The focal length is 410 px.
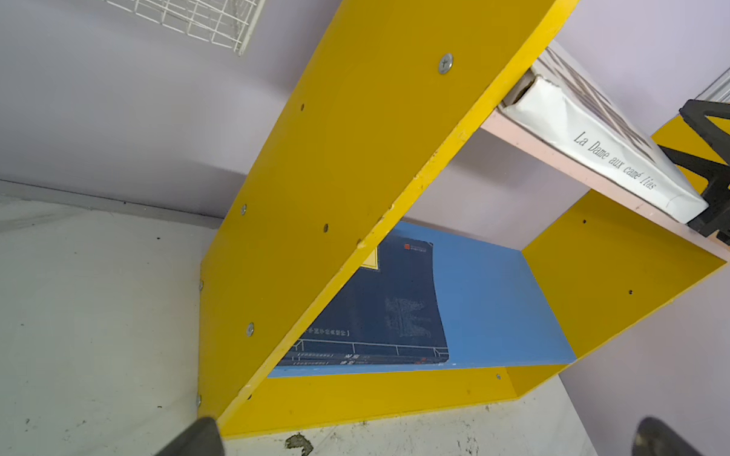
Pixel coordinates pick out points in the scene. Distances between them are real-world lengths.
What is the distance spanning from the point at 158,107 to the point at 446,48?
389 millimetres

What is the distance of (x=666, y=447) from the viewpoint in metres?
0.077

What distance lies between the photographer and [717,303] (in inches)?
25.07

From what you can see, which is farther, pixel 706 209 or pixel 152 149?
pixel 152 149

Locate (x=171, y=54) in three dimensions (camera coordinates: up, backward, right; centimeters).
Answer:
(16.7, -45.0, -19.3)

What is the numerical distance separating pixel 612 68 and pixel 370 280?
1.617ft

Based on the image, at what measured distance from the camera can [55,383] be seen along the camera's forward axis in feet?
1.349

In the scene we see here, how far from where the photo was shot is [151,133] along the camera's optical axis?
51.5cm

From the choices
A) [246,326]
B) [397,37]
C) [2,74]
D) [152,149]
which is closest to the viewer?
[397,37]

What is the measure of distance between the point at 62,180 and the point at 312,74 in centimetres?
35.4

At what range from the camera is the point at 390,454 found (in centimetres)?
52.3

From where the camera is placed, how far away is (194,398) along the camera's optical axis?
456mm

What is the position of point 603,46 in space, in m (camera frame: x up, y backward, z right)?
(0.250, -0.541, 0.350)

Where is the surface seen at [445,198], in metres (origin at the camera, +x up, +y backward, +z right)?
(0.052, -0.728, 0.150)

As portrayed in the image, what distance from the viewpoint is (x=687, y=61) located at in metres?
0.598

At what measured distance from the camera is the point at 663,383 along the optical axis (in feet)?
2.284

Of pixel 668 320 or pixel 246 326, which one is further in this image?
pixel 668 320

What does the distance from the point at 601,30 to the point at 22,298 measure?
2.377ft

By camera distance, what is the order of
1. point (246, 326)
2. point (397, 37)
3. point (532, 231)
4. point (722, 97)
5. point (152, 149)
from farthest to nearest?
point (532, 231)
point (722, 97)
point (152, 149)
point (246, 326)
point (397, 37)

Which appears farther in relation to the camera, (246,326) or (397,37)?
(246,326)

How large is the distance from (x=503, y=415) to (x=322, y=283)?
524 mm

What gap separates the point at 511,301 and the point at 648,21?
0.437 metres

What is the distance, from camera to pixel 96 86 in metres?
0.461
